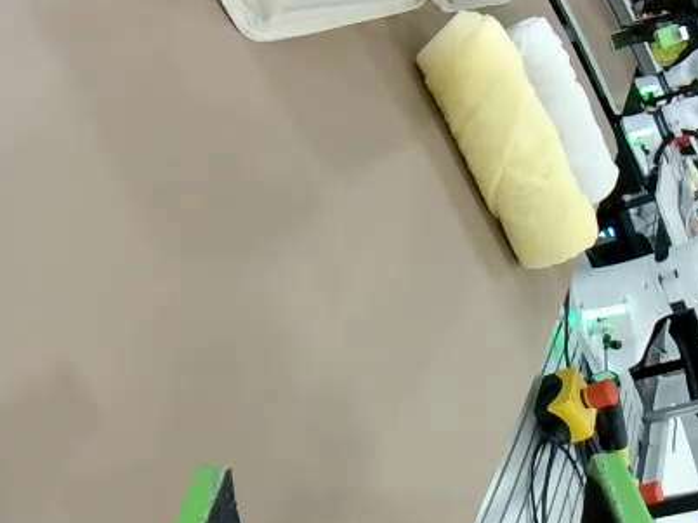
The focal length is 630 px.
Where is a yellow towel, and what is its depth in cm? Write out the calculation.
Location: (507, 136)
Opposite edges: (449, 21), (567, 261)
Size in pixels = √((567 - 449)² + (261 - 21)²) = 267 px
Real size ≈ 22.0 cm
Distance = focal length · real size / size in pixels = 630 · 22.0 / 267 = 51.9 cm
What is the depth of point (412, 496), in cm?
34.5
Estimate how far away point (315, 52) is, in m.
0.388
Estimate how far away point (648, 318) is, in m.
1.026
